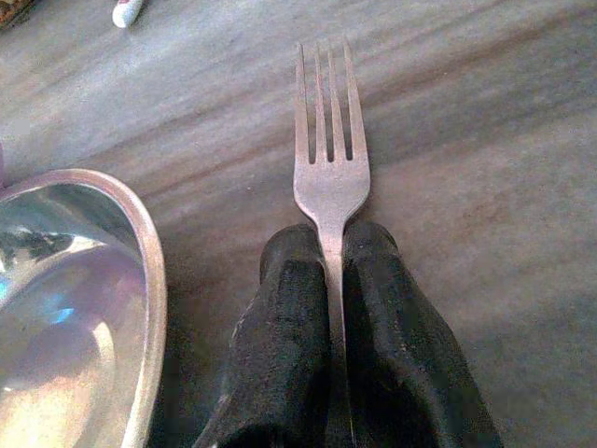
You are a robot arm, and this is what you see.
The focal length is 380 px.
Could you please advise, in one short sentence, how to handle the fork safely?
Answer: Please hold it firmly by the handle and keep the pointed tines away from people.
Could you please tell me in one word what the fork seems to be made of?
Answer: Metal
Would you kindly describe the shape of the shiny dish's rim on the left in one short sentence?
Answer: The visible part of the rim is curved, as if it were round.
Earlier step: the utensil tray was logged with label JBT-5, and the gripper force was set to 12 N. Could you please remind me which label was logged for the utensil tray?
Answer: Label JBT-5
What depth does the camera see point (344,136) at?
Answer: approx. 128 millimeters
